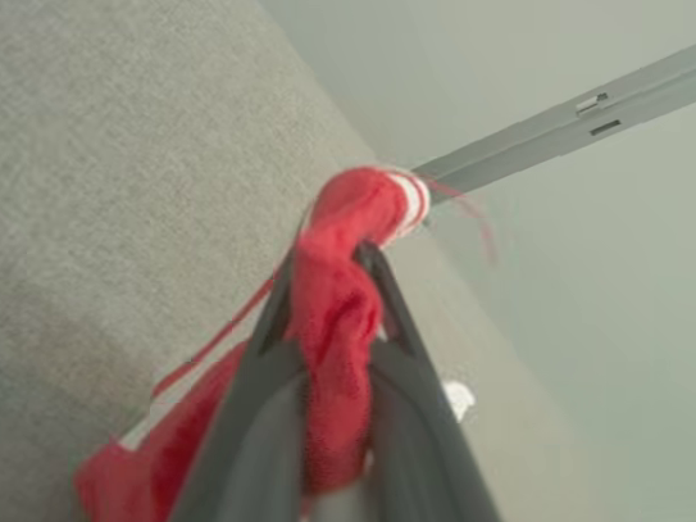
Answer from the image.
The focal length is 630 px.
Looking at this photo, what's the depth of point [50, 187]? (in inches) Format: JSON
Answer: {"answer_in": 7.6}
Depth of point [595, 495] from the viewer? (in inches) Format: JSON
Answer: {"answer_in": 23.1}
camera-to-point [633, 286] minus camera-to-point [74, 477]? (in inches) Format: JSON
Answer: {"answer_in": 29.1}
Quick sanity check: point [16, 46] more than 5 in out from the camera? Format: JSON
Answer: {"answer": true}
Tell me the distance between the camera and point [397, 103]. (in inches) Format: JSON
Answer: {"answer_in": 29.8}
What's the distance from my viewpoint to point [60, 350]? (in inches) Format: JSON
Answer: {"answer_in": 7.1}
